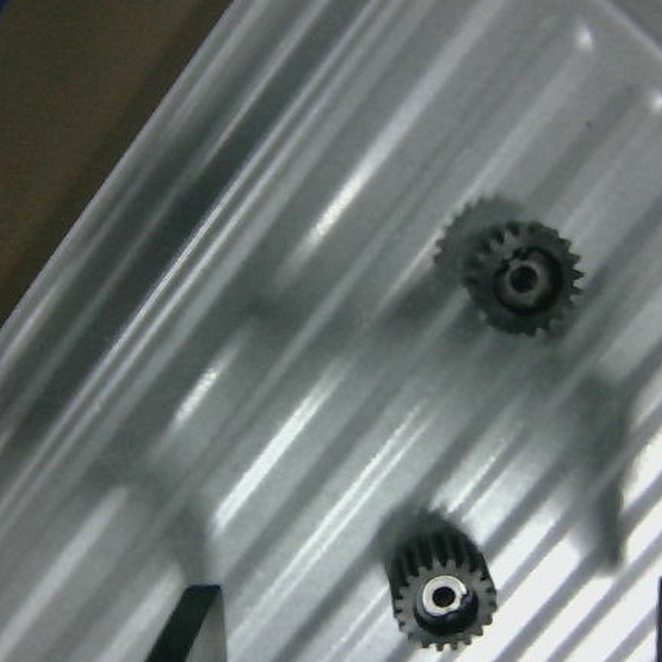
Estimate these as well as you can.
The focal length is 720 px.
To put the small black bearing gear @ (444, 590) at the ribbed metal tray @ (237, 377), which way in the frame must it move? Answer with up or down.
Answer:
Up
Is the small black bearing gear too wide to fit in a gripper that opens to 0.04 metres? Yes or no?
Answer:
No
in the frame, does the ribbed metal tray @ (237, 377) sit left or right of the small black bearing gear?
Answer:
Left
